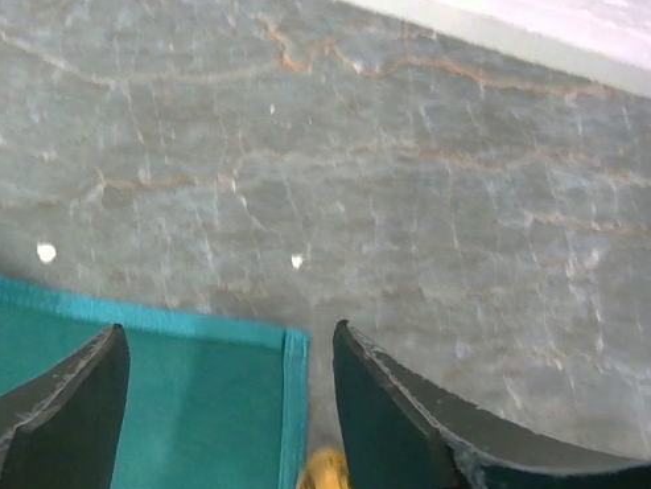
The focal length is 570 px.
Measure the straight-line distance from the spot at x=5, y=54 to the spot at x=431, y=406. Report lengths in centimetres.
About 22.4 cm.
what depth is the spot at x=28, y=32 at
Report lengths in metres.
It's roughly 0.229 m from the lens.
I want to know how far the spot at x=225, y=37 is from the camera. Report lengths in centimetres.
24.9 cm.
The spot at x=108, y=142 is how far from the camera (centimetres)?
Close to 22.4 cm.
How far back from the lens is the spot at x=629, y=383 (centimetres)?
The spot at x=629, y=383 sits about 25.0 cm away.
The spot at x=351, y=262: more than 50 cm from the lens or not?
No.
